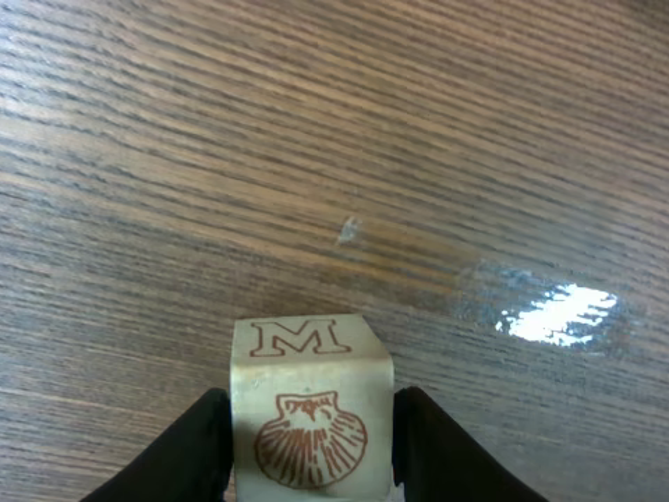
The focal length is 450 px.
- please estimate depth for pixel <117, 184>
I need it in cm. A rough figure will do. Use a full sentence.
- Measured from the camera, pixel <117, 184> is 10 centimeters away.
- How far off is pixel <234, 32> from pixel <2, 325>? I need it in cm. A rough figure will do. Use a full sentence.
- distance from pixel <2, 325> to pixel <234, 32> is roughly 8 centimeters
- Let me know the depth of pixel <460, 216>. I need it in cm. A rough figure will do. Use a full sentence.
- Pixel <460, 216> is at a depth of 11 centimeters.
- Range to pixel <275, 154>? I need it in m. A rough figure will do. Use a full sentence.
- The distance from the camera to pixel <275, 154> is 0.10 meters.
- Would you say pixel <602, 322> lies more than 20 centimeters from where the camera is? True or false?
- False
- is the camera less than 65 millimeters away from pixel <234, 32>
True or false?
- False
